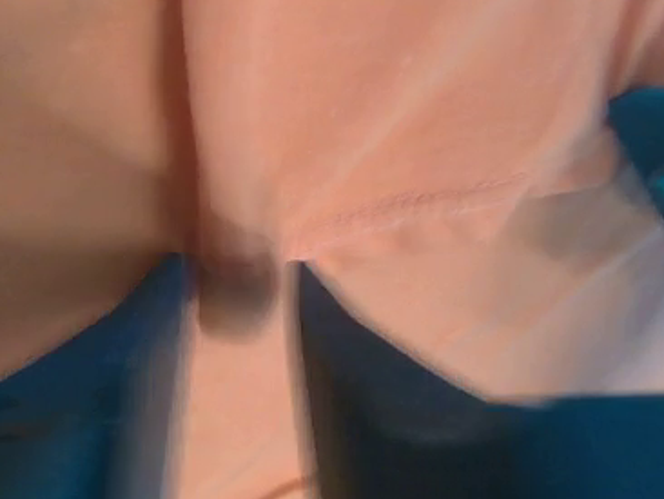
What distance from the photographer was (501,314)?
257 millimetres

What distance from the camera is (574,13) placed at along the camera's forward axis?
0.186m

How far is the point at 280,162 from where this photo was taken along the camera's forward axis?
146 mm

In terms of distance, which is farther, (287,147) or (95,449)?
(287,147)

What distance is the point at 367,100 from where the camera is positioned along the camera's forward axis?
0.505 feet

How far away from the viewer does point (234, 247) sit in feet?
0.492

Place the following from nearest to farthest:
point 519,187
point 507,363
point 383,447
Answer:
point 383,447 → point 519,187 → point 507,363

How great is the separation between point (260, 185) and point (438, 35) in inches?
2.07

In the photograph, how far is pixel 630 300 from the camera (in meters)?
0.325

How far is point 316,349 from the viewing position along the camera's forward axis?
3.78 inches

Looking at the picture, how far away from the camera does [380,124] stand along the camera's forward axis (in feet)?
0.527

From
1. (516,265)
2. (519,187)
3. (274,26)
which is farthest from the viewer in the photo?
(516,265)

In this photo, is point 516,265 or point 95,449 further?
point 516,265

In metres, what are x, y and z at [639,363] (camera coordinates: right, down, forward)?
(0.154, 0.057, 0.387)

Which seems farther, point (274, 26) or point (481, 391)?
point (481, 391)

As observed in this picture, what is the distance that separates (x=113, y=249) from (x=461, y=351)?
150 millimetres

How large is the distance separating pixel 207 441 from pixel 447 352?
9.3 centimetres

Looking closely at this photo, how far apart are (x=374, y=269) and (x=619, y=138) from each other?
9.3cm

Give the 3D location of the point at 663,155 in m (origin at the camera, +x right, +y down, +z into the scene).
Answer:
(0.098, -0.029, 0.224)

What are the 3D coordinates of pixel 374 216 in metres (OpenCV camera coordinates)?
(0.010, -0.008, 0.179)

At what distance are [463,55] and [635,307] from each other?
20.7 centimetres

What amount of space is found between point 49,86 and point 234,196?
0.045m

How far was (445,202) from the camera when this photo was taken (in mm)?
193
